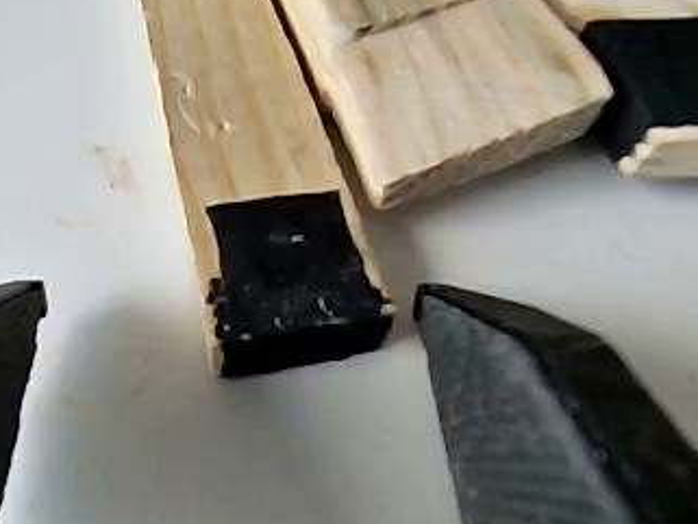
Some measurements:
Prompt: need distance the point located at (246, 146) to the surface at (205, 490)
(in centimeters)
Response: 5.6

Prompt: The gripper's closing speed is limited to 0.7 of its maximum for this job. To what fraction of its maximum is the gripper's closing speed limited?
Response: 0.7 of its maximum

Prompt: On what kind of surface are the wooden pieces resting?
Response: The wooden pieces are resting on a plain white surface.

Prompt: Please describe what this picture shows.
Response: The picture shows a close view of pale wooden pieces, some with black patches, lying on a white surface near two dark gripper fingers.

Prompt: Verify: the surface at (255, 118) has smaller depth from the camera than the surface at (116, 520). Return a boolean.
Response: False

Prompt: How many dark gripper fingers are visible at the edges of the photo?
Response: Two

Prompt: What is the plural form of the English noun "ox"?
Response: Oxen

